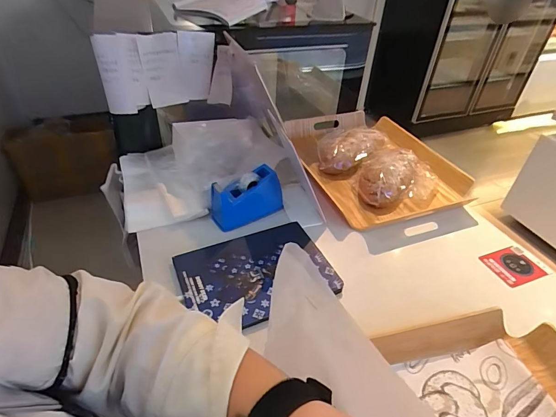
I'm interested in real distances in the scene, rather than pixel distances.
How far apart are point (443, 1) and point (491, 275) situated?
225.4 centimetres

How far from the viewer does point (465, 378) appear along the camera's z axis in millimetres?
472

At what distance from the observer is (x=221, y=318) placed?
27.3 cm

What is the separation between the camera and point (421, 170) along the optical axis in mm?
800

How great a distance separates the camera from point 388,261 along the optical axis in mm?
637

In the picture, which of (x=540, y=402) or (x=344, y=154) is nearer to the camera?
(x=540, y=402)

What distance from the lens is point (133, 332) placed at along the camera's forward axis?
25.3 centimetres

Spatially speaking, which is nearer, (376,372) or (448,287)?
(376,372)

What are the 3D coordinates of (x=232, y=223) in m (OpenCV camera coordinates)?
(-0.092, 0.030, 0.710)

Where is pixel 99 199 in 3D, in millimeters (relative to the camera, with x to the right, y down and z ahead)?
(-1005, -54, 1968)

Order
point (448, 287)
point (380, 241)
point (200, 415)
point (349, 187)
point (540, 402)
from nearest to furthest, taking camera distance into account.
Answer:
point (200, 415)
point (540, 402)
point (448, 287)
point (380, 241)
point (349, 187)

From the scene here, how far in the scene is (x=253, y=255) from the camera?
0.613 m

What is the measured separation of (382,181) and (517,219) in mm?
1857

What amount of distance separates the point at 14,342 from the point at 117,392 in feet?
0.291

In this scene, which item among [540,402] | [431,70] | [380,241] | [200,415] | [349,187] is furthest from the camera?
[431,70]

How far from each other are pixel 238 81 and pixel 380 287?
579 mm

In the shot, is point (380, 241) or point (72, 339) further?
point (380, 241)

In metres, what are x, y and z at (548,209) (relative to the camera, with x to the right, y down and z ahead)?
(1.496, 0.003, 1.971)

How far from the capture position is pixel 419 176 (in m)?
0.790

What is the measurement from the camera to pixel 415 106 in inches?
104.78

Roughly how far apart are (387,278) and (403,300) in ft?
0.154

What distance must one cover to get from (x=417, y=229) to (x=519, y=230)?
73.51 inches

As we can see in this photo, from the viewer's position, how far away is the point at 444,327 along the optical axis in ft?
1.617
